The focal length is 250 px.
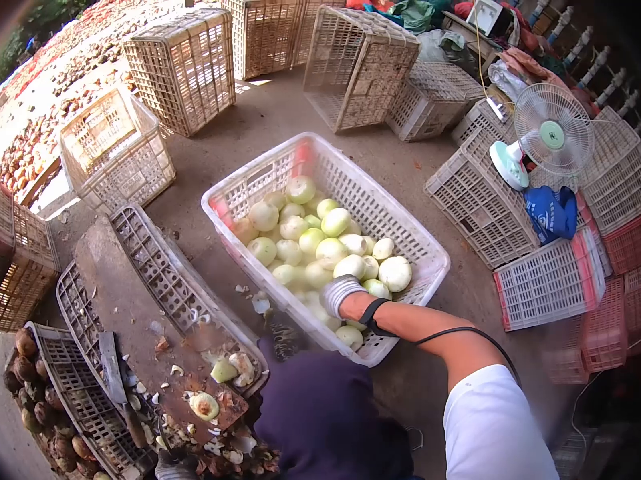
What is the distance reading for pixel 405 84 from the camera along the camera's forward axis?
2.944ft

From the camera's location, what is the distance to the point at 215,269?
71.3 cm

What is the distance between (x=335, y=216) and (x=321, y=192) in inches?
5.14

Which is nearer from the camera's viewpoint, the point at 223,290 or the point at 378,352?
the point at 378,352

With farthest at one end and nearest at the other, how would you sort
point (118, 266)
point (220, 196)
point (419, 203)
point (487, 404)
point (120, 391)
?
point (419, 203) → point (220, 196) → point (118, 266) → point (120, 391) → point (487, 404)

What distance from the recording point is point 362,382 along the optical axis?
21.6cm

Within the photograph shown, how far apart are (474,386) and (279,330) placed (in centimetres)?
52.8

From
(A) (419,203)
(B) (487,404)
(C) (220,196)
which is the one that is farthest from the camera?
(A) (419,203)

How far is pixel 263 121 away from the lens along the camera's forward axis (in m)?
0.995

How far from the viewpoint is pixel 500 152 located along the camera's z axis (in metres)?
0.737

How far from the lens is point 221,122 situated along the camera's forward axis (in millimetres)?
947

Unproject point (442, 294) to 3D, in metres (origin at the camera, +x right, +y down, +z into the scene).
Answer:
(0.472, 0.205, 0.851)

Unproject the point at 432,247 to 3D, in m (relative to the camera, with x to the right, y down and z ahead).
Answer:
(0.279, 0.015, 0.572)

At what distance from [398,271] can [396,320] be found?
0.824ft

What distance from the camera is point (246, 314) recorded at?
2.189 feet

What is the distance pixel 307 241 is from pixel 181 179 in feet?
1.867

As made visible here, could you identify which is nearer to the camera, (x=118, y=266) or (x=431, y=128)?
(x=118, y=266)

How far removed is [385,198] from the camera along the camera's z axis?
593 millimetres

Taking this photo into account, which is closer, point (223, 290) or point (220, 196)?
point (220, 196)

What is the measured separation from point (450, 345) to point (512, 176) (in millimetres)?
821

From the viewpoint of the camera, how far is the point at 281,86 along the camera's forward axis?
113.8cm

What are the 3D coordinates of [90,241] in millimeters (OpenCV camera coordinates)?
(-529, -6, 384)

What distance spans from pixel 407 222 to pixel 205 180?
71.1cm
